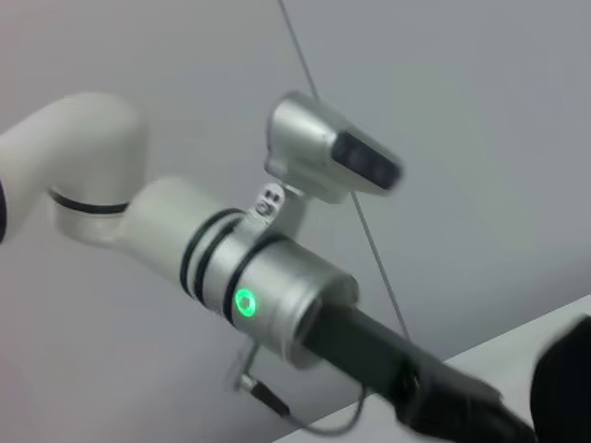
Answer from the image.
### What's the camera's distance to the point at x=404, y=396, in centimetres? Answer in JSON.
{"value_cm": 49.5}

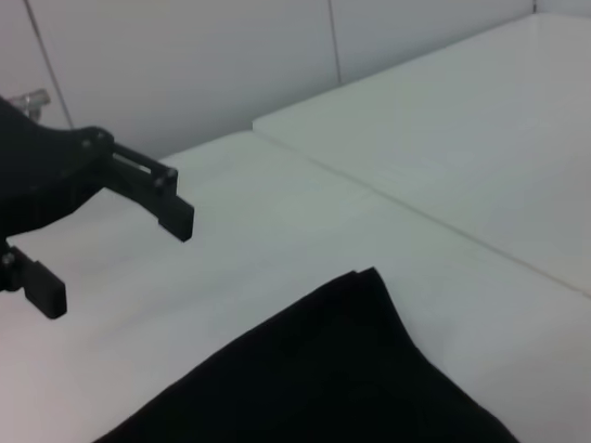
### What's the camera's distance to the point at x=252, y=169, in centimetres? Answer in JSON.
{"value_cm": 76.7}

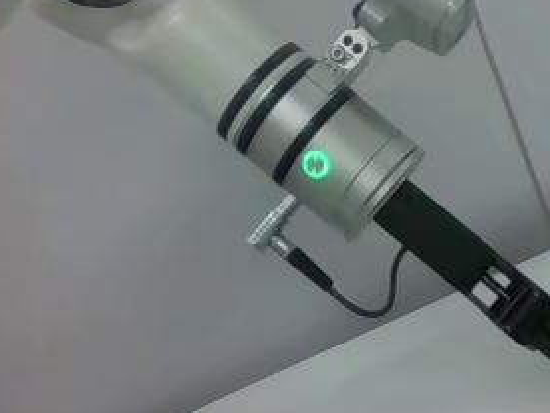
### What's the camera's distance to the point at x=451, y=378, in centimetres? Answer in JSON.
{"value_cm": 71.0}

